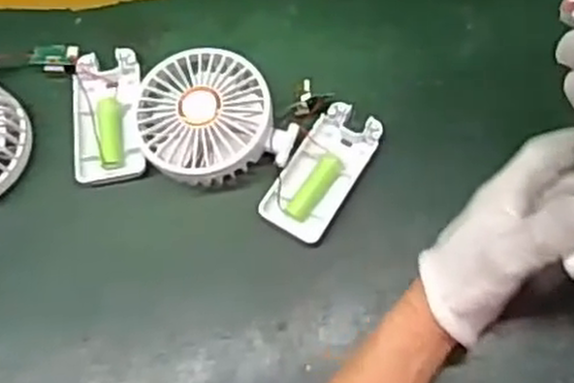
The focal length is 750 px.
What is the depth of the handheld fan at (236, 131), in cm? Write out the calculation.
Endpoints: (142, 81), (356, 184)
True span ≈ 15.9 cm
Span in pixels = √((356 - 142)² + (184 - 81)²) = 237 px
Depth = focal length × true span / span in pixels = 750 × 15.9 / 237 = 50.3 cm
